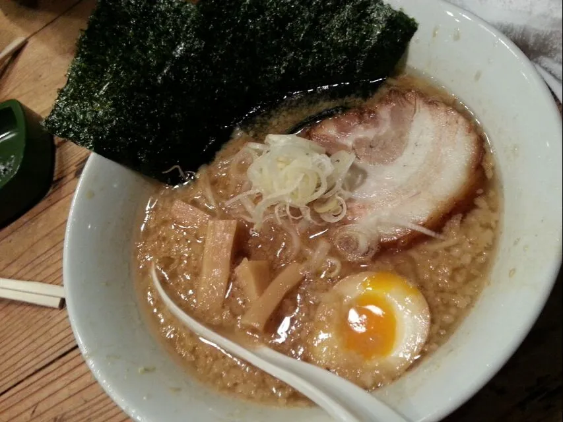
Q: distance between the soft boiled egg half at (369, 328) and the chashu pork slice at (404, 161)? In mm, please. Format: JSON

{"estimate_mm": 80}

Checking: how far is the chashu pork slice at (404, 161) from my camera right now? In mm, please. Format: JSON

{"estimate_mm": 309}

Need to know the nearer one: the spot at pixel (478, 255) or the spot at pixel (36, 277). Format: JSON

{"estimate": "spot at pixel (478, 255)"}

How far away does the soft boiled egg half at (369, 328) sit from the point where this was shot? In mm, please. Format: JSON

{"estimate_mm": 278}

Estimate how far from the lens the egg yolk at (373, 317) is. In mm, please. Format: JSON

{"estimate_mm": 280}

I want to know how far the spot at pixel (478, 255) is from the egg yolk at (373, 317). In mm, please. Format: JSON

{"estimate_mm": 50}

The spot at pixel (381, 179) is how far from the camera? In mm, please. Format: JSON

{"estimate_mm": 308}

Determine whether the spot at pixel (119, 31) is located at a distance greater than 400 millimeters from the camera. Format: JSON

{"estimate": false}

